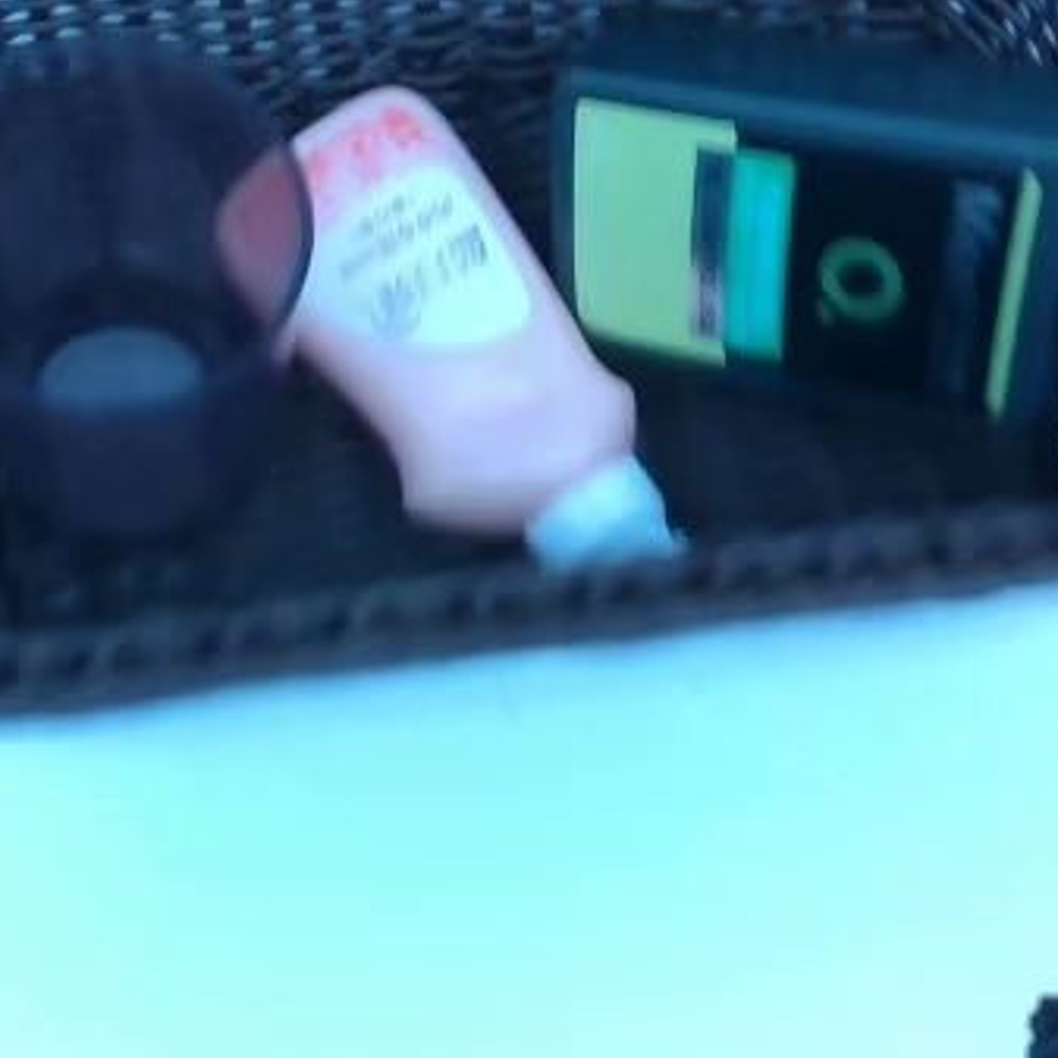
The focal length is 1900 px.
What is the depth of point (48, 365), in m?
0.405
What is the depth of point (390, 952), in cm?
37.6
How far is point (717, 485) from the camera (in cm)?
41.0
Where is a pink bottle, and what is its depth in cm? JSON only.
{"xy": [450, 346], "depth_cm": 36.9}
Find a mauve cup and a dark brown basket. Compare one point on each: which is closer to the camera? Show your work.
Mauve cup: pixel (83, 312), depth ≈ 40.5 cm
Dark brown basket: pixel (403, 610), depth ≈ 30.7 cm
Comparison: 30.7 < 40.5
Answer: dark brown basket
